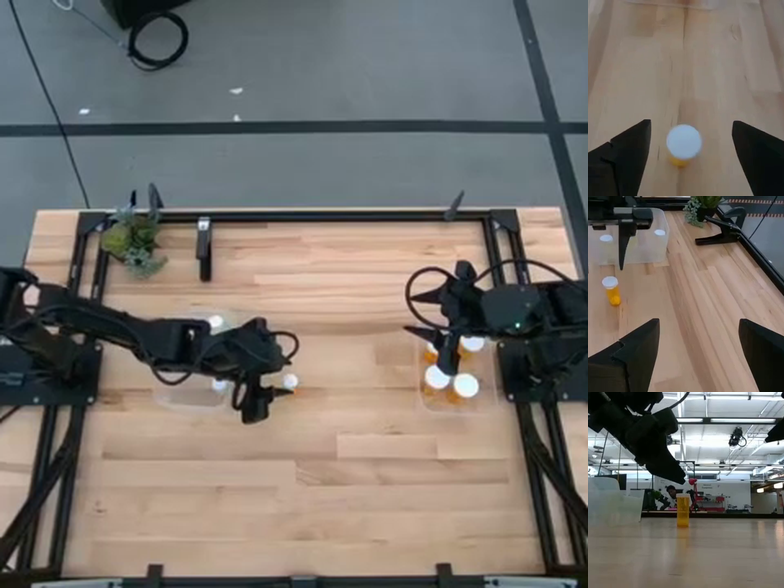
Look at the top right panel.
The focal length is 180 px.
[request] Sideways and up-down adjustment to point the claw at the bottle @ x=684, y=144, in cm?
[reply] Go 0.6 cm to the left and 2.0 cm down.
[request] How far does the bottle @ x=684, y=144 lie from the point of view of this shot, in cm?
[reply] Looks like 13.0 cm.
